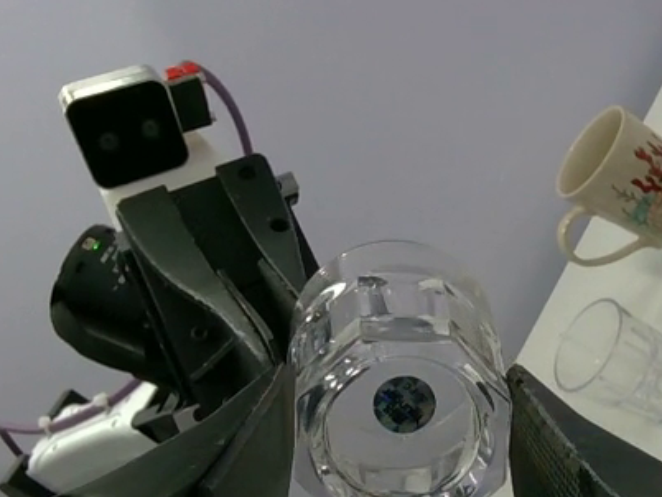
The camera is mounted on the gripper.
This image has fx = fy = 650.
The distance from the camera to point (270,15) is 814 millimeters.
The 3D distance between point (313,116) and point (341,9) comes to 135 millimeters.
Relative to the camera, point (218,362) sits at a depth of 247 millimeters.
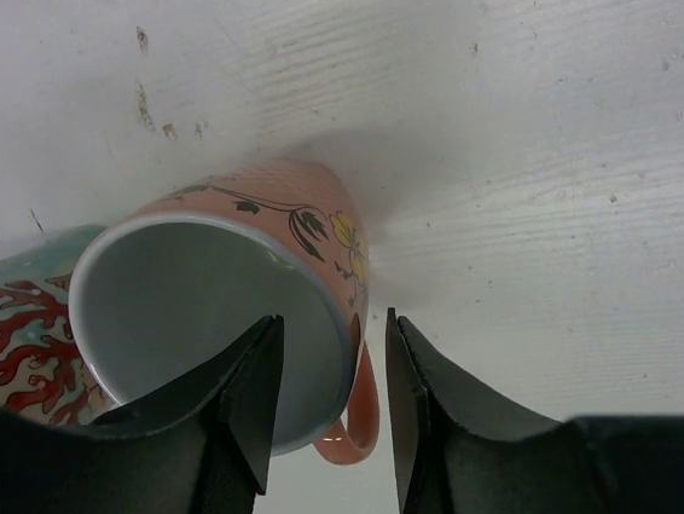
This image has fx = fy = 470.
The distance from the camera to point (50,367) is 169 millimeters.
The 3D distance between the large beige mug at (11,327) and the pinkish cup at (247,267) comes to 84 millimeters.
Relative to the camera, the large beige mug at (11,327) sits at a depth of 166 millimeters.
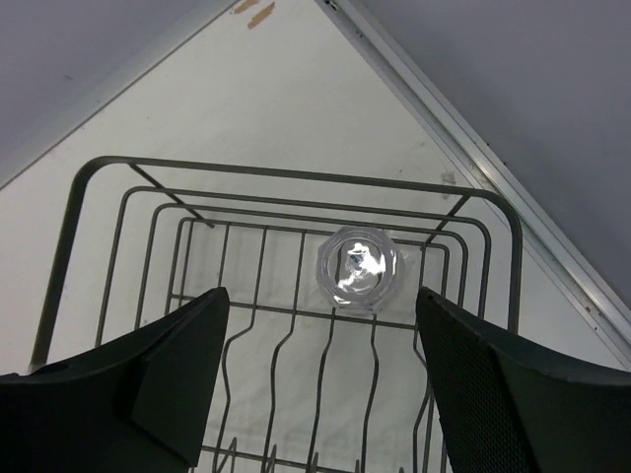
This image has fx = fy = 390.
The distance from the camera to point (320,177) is 210 millimeters.
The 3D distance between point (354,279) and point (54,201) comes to 299 millimeters.
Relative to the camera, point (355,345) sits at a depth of 303 millimeters.
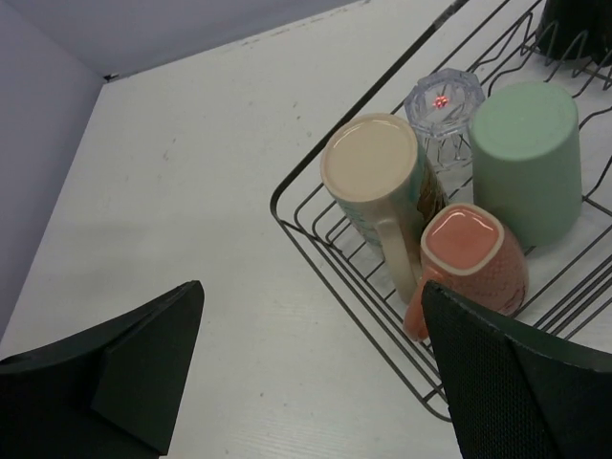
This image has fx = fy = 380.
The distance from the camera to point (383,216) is 272 millimeters.
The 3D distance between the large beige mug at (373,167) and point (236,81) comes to 473 millimeters.
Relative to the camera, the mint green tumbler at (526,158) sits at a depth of 230 millimeters.
